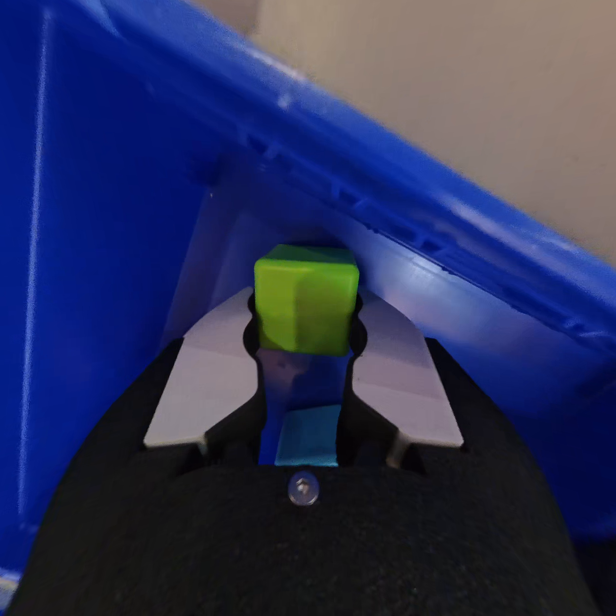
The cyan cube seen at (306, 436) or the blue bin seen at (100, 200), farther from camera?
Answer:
I think the cyan cube.
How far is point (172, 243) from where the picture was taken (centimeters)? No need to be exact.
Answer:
I'd say 13cm.
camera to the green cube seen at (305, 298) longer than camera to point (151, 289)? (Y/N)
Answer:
N
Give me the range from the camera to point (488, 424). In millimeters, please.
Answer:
Estimated at 64mm.
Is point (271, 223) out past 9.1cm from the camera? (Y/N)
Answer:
Y
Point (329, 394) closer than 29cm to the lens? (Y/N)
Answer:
Y
